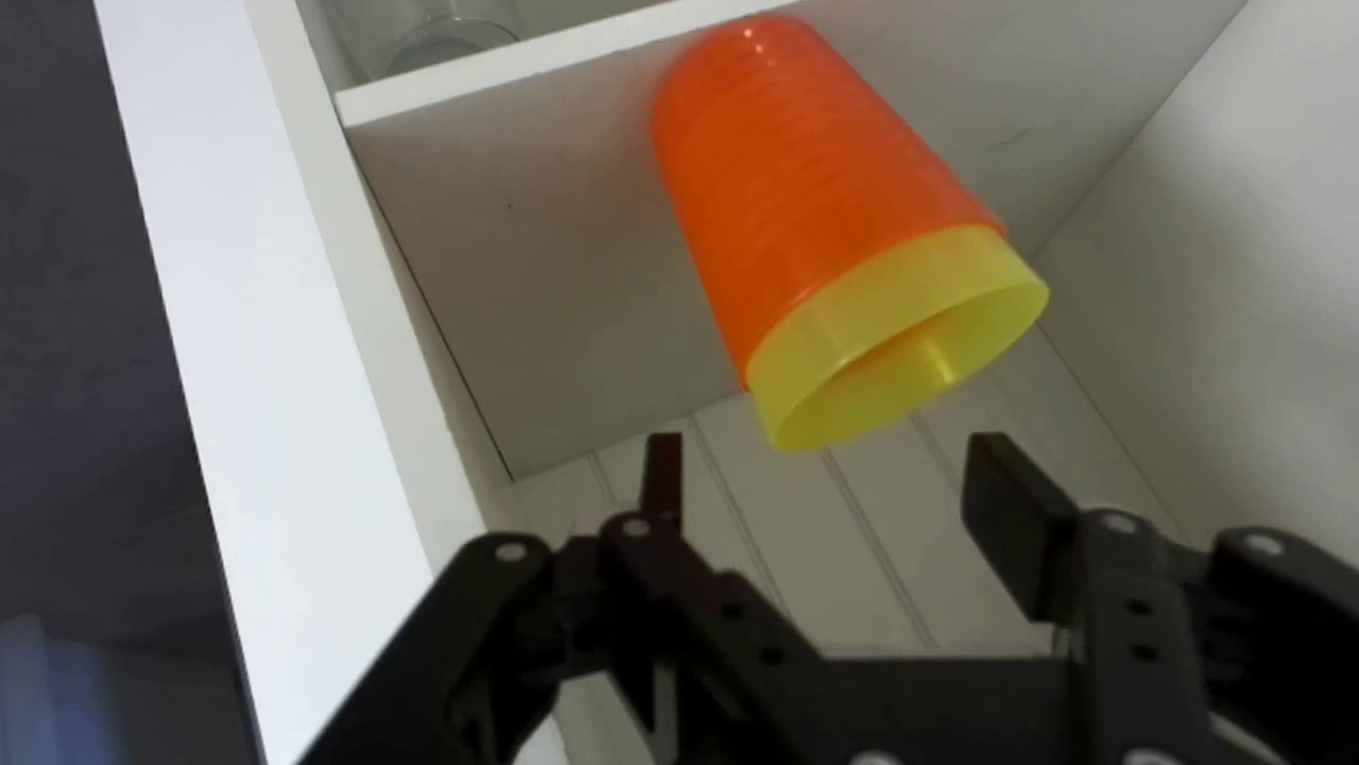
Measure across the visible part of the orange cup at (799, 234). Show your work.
Actual size ~ 6.5 cm
Opposite edges: (709, 303), (923, 141)
Size in pixels = sqrt((923 - 709)**2 + (303 - 141)**2) = 268 px
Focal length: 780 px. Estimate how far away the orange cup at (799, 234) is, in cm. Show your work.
Depth = focal length * actual size / size in pixels = 780 * 6.5 / 268 = 18.9 cm
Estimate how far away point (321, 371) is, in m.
0.504
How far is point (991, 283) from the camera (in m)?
0.169
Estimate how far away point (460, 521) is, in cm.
14.8
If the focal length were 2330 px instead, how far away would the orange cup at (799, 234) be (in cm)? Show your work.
Depth = focal length * actual size / size in pixels = 2330 * 6.5 / 268 = 56.5 cm
